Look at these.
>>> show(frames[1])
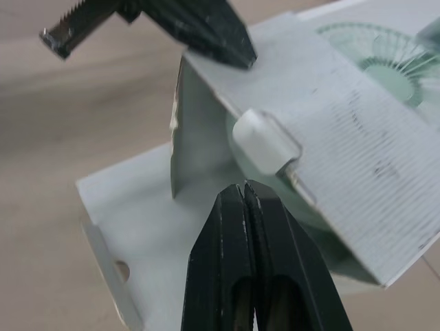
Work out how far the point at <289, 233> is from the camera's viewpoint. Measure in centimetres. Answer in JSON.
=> {"result_cm": 6.7}
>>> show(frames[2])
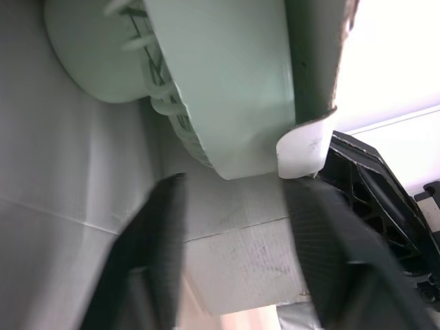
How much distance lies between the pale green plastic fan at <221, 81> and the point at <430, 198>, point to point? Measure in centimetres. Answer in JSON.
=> {"result_cm": 11.7}
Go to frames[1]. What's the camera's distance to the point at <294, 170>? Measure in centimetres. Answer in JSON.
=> {"result_cm": 11.0}
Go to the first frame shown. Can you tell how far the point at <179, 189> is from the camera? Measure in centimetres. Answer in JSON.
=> {"result_cm": 21.2}
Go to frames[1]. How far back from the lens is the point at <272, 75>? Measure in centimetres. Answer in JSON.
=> {"result_cm": 13.4}
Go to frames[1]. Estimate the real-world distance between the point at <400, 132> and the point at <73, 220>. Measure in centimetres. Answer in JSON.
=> {"result_cm": 20.9}
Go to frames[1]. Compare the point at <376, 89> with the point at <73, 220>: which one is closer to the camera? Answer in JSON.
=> {"result": "point at <376, 89>"}
